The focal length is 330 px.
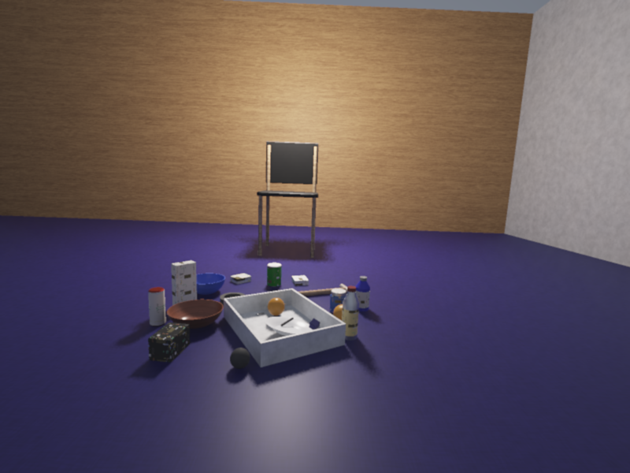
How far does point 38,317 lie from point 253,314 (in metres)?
0.795

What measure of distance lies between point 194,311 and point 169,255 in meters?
1.151

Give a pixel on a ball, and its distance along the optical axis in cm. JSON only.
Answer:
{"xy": [239, 358], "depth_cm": 91.2}

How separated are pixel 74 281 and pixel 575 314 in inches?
94.25

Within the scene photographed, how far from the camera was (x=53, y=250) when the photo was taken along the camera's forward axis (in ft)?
7.512

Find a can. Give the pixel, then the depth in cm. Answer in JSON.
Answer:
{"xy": [157, 306], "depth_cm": 116.7}

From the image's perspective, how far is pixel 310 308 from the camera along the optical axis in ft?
4.184

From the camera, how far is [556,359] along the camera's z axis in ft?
3.466

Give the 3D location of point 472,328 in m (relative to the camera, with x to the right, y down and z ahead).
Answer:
(0.611, 0.357, 1.265)

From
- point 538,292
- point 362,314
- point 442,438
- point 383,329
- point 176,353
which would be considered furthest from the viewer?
point 538,292

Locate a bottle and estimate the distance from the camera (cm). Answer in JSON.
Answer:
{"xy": [350, 314], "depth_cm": 111.5}

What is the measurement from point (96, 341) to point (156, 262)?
105.5 centimetres

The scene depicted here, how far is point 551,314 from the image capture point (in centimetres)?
143.4

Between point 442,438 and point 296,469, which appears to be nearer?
point 296,469

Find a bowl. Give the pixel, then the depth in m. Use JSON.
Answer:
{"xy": [194, 312], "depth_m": 1.276}

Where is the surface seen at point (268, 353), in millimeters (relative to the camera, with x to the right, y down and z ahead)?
(-137, 342, 952)

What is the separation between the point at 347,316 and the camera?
1119 mm

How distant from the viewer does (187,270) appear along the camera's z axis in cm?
134.1

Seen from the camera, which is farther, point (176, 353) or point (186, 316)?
point (186, 316)

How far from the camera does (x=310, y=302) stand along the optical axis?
50.11 inches

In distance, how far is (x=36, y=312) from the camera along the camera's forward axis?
1.261 metres
